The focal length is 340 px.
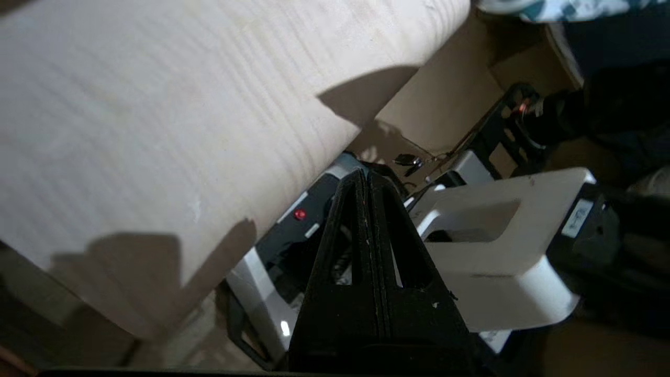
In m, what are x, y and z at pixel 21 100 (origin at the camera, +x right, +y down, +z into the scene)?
(-0.190, -0.054, 0.200)

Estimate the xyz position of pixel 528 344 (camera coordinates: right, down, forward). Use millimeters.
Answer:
(293, 237, 516)

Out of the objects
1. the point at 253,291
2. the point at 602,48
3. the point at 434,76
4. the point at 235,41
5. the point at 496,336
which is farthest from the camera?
the point at 434,76

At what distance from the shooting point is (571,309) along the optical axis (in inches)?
10.72

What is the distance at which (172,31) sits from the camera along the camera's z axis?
24.2cm

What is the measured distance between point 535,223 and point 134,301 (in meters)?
0.326

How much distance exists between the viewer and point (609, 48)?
111.8 centimetres

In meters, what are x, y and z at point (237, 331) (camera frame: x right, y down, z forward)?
(-0.236, 0.330, 0.786)

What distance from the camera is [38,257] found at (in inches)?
7.81

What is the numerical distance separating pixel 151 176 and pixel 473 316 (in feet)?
1.107

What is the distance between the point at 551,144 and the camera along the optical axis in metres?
0.622

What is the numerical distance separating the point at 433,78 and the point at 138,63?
133.7 cm

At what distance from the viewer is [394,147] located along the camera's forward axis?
4.246ft

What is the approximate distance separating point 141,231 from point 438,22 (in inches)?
13.69

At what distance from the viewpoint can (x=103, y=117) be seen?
0.218 metres

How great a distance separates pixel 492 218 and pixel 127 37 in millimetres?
391

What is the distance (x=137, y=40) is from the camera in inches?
9.10

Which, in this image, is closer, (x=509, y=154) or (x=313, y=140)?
(x=313, y=140)

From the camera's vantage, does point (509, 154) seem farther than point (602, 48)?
No

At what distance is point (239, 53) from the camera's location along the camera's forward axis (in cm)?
26.3

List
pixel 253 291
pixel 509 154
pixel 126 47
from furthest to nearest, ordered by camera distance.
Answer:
1. pixel 253 291
2. pixel 509 154
3. pixel 126 47

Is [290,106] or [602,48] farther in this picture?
[602,48]

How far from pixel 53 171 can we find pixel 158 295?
101 millimetres
